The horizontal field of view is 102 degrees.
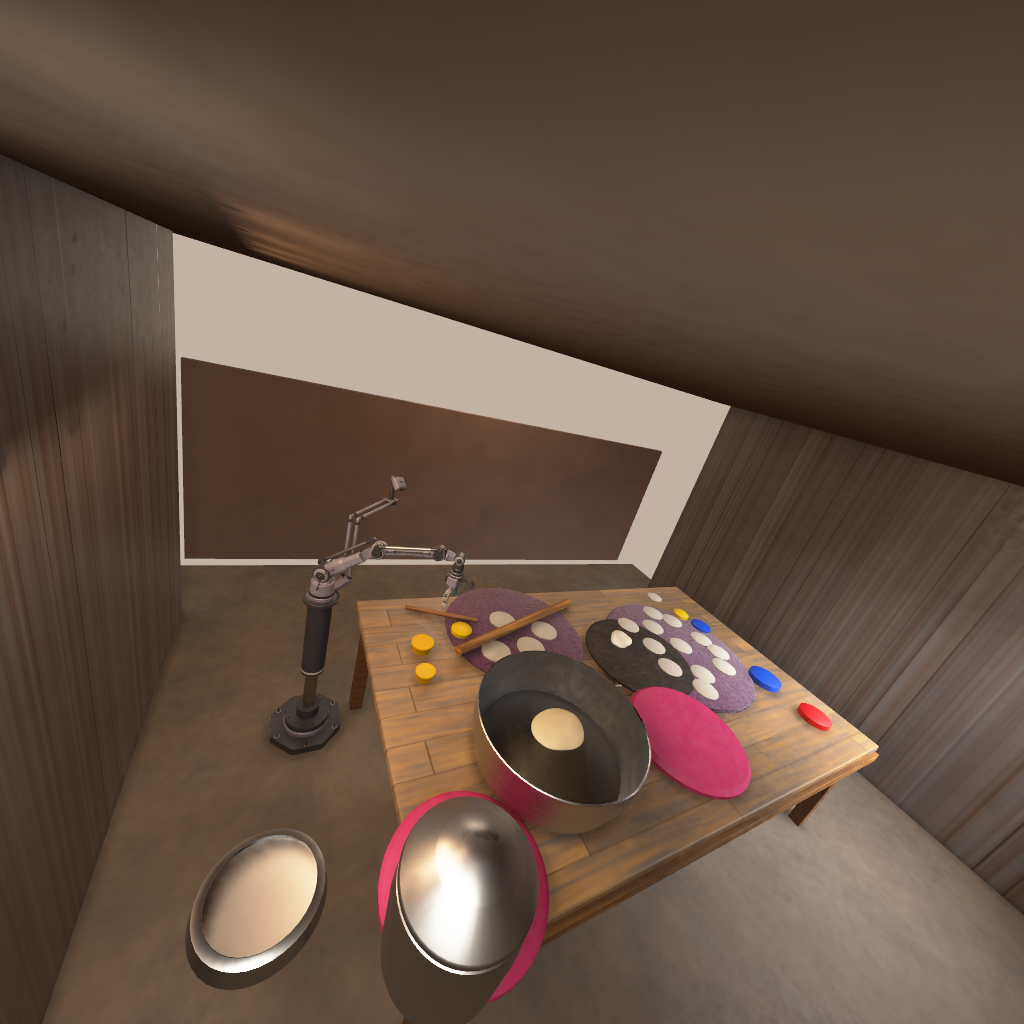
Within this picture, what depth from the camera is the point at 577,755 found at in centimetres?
176.7

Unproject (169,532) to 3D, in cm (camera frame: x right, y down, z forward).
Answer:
(-198.7, 11.9, 238.4)

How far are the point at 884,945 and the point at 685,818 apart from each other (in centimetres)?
166.2

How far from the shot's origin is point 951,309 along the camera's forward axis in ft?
0.713

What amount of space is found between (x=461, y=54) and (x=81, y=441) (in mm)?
1725

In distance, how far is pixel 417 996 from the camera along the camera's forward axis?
36.14 inches

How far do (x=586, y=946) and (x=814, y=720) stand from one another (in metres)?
1.680

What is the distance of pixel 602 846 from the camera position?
4.797 ft

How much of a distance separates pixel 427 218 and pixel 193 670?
307.5 centimetres

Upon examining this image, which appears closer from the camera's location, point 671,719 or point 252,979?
point 252,979

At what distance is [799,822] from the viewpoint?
2.618 m

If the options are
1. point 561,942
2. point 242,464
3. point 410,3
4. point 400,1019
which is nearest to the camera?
point 410,3

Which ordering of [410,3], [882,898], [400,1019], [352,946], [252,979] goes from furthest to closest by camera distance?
1. [882,898]
2. [352,946]
3. [400,1019]
4. [252,979]
5. [410,3]

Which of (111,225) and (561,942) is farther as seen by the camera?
(561,942)

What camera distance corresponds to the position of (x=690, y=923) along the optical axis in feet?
6.493

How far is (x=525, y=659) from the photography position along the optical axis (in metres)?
1.986

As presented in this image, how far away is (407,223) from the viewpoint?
0.388 meters

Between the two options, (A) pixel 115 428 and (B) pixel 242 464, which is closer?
(A) pixel 115 428

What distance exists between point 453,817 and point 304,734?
1.596 metres

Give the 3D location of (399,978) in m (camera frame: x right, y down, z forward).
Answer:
(-0.258, 1.070, 0.943)

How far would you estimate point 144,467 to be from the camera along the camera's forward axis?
186.4 cm

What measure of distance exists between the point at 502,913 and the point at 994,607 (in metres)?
3.612

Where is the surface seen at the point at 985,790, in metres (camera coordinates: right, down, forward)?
(3.054, 1.796, 2.651)
